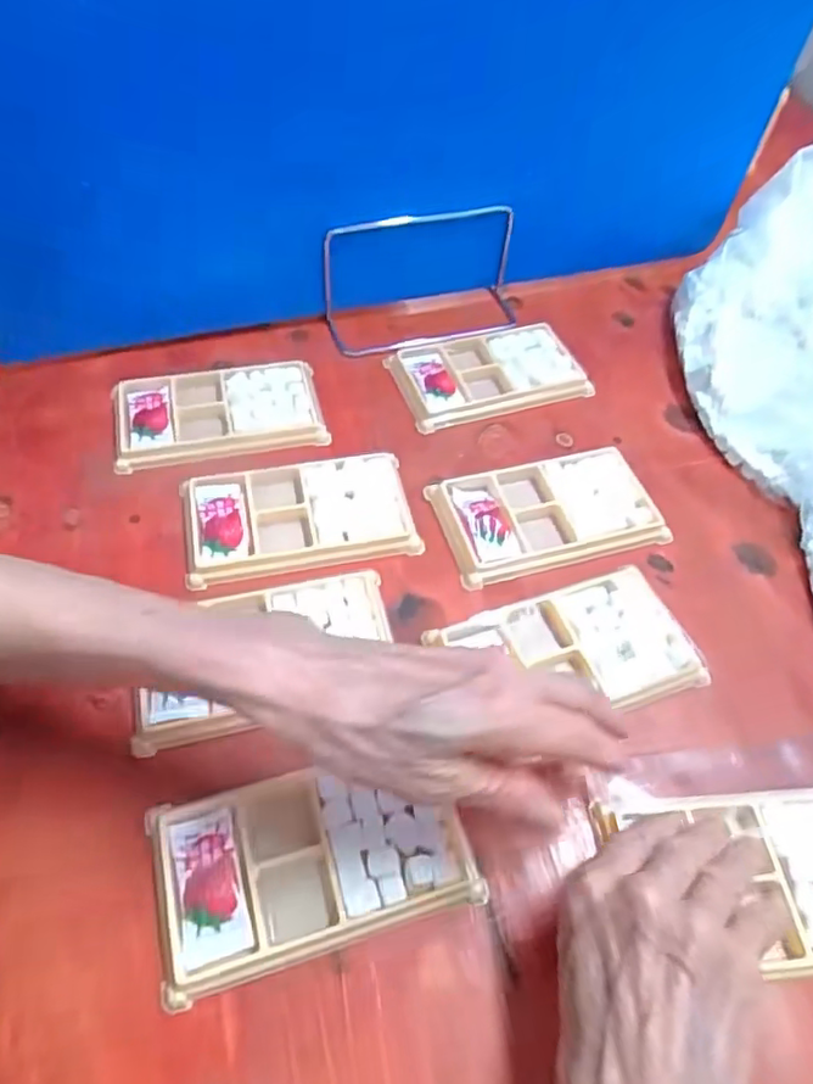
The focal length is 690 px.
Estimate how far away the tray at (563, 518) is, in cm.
43.2
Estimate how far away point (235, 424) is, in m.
0.46
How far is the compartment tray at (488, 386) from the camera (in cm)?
50.6
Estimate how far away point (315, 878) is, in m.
0.30
